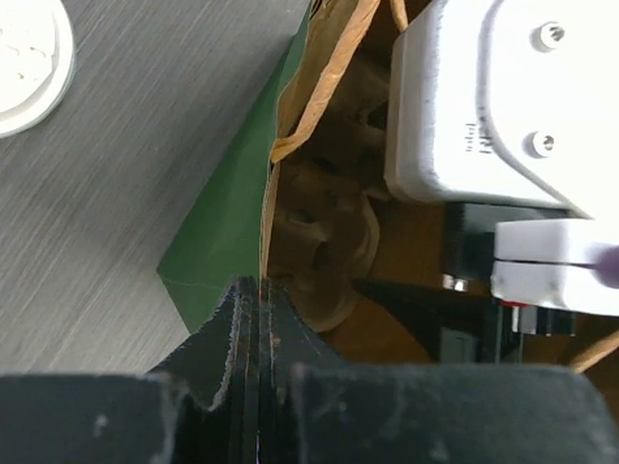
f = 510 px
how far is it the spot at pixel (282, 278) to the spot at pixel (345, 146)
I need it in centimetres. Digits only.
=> 11
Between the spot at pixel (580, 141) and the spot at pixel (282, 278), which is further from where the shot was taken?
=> spot at pixel (282, 278)
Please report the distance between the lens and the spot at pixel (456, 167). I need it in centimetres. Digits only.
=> 10
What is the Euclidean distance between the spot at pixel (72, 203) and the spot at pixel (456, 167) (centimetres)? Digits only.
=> 31
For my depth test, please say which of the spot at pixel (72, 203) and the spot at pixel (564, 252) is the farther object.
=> spot at pixel (72, 203)
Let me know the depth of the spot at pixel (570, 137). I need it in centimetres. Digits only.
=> 10
